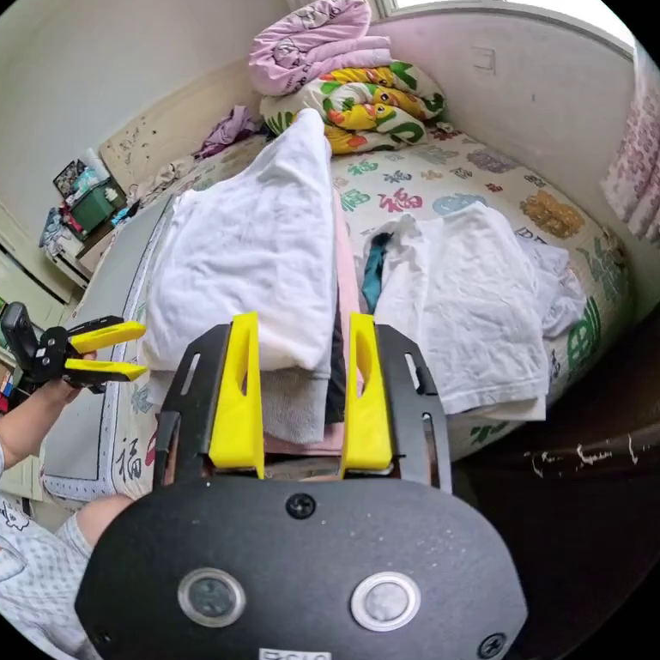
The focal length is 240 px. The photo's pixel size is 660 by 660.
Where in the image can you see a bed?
(493,185)

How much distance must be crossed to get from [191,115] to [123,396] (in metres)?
2.163

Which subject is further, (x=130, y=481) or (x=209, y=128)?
(x=209, y=128)

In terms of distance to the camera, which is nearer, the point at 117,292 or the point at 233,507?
the point at 233,507

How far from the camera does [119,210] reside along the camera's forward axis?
1465 millimetres

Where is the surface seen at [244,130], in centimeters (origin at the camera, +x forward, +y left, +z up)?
(133.1, 59.0, 145.7)

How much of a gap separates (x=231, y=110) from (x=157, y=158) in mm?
755

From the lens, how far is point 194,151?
4.888 feet

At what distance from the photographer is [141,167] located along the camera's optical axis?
1400mm

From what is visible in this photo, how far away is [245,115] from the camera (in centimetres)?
128.0

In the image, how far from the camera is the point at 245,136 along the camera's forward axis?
136.3cm

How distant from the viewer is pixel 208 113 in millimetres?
1308

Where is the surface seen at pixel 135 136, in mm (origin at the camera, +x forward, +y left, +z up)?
(1198, 1594, 1630)

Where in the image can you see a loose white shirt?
(467,305)

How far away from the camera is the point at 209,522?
3.9cm

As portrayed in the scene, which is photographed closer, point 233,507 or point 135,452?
point 233,507

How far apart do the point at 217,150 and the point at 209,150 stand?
0.248 feet

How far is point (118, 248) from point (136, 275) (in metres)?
0.570

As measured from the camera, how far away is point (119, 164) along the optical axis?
1.291 m
